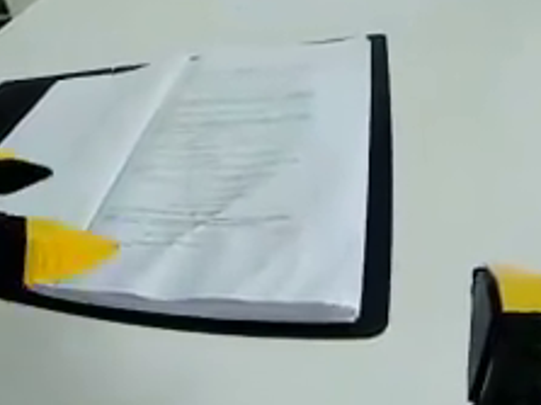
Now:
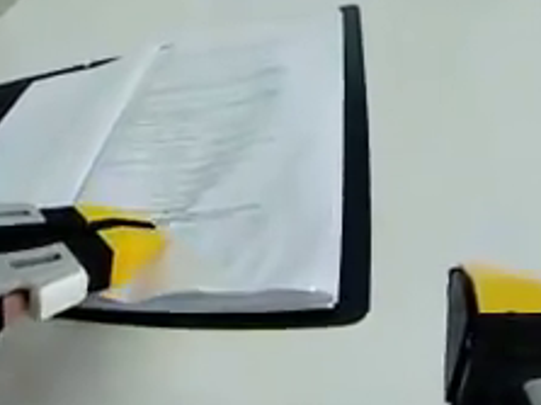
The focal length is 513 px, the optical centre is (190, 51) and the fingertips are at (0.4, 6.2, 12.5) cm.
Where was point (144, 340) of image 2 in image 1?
[171, 343]
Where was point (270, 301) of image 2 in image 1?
[294, 312]
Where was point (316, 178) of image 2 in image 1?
[342, 196]
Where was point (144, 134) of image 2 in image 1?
[174, 142]
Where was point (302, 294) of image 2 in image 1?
[325, 307]
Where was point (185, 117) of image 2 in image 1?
[215, 128]
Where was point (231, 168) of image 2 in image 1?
[261, 181]
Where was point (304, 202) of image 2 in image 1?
[330, 217]
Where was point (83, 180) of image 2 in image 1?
[113, 182]
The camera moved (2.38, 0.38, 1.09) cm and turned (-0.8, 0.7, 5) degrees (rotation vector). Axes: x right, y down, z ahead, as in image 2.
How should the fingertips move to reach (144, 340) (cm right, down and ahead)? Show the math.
Same point in image 1: (171, 343)
Lens distortion: too large to triangulate
Estimated depth: about 23.7 cm
Right of the camera: about -2.4 cm
Down from the camera: about 15.1 cm
From the fingertips = (right, down, depth) - fingertips = (-2.4, 15.1, 23.7) - (0.4, 6.2, 12.5) = (-2.8, 8.9, 11.2) cm
Between the fingers? no
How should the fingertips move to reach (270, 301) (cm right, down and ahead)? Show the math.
Same point in image 1: (294, 312)
Lens distortion: too large to triangulate
Estimated depth: about 22.5 cm
Right of the camera: about 3.9 cm
Down from the camera: about 12.1 cm
From the fingertips = (right, down, depth) - fingertips = (3.9, 12.1, 22.5) - (0.4, 6.2, 12.5) = (3.5, 5.9, 10.0) cm
Between the fingers? no
